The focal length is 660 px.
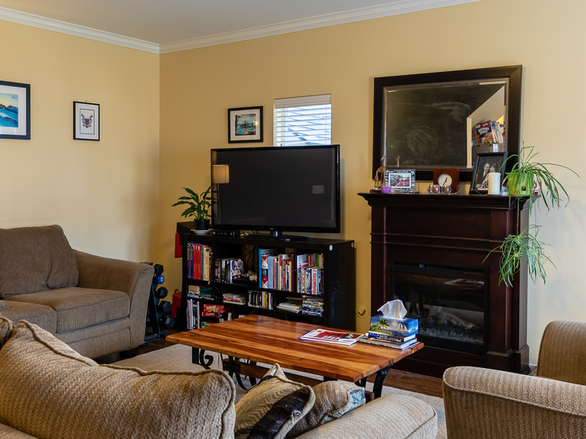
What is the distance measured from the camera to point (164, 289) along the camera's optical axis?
5482 millimetres

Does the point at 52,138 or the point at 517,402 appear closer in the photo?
the point at 517,402

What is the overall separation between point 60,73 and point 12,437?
4397 millimetres

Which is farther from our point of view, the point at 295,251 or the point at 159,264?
the point at 159,264

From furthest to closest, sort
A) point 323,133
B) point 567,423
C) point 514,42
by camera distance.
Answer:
point 323,133
point 514,42
point 567,423

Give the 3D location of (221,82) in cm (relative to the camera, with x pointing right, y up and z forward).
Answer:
(-63, 120, 568)

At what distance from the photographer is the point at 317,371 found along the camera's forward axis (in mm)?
2947

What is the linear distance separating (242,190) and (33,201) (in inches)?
64.8

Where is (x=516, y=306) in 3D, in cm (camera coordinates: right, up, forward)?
(138, -54, 424)

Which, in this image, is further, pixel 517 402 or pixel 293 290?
pixel 293 290

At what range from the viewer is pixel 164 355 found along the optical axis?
181 inches

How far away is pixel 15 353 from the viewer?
149 cm

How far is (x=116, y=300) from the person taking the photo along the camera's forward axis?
4.47 m

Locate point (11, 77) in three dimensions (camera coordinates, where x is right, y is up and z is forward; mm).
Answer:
(-2147, 1078, 4841)

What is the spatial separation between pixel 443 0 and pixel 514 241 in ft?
5.66

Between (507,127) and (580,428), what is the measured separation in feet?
9.38

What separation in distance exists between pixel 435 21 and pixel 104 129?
9.35ft

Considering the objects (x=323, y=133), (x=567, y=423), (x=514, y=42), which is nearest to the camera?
(x=567, y=423)

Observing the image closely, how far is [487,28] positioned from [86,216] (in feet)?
11.3

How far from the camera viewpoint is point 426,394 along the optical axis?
3987 millimetres

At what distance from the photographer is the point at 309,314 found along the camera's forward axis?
4865 millimetres

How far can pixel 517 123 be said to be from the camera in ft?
14.3

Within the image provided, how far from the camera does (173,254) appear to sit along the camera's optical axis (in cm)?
602
